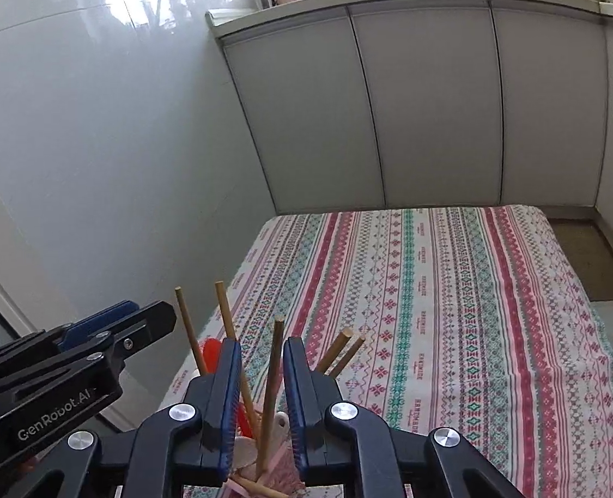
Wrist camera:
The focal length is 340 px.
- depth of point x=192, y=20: 74.7 cm
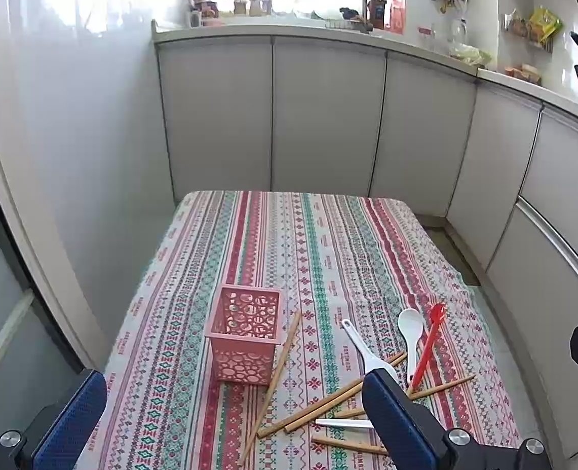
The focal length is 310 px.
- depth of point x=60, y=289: 32.8 cm
